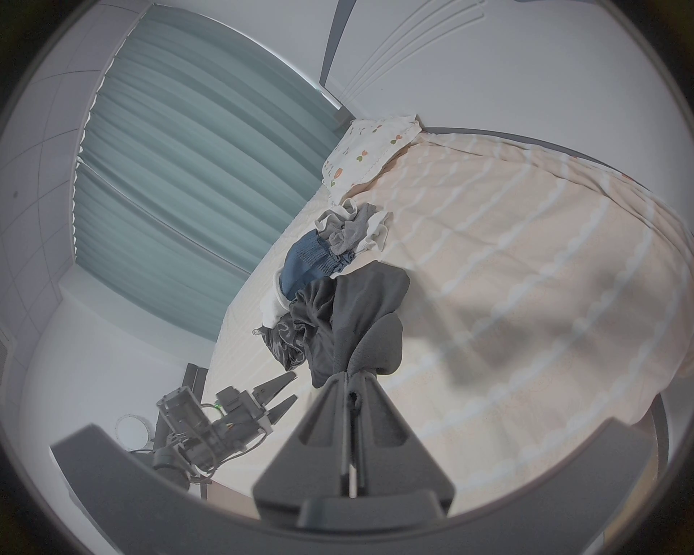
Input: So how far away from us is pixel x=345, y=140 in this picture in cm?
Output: 89.4 cm
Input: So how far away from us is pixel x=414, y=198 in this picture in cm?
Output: 40.5 cm
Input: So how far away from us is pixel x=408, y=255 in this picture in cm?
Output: 34.0 cm
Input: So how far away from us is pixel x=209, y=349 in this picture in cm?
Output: 242.3 cm
